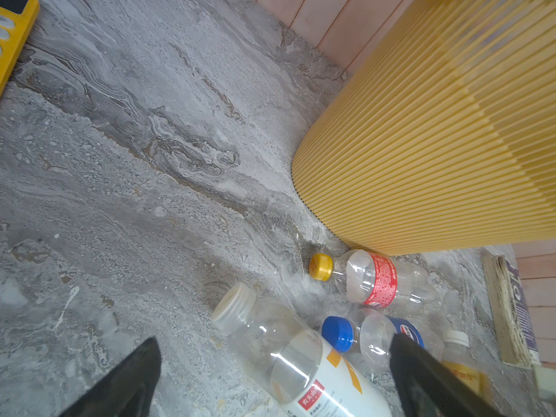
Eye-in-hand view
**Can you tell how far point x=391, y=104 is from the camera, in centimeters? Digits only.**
18.7

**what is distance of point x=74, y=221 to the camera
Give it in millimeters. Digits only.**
191

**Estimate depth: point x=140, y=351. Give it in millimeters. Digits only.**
81

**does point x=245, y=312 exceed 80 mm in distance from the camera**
Yep

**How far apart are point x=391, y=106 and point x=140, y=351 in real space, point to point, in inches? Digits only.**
8.4

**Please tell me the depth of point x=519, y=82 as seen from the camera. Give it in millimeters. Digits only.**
133

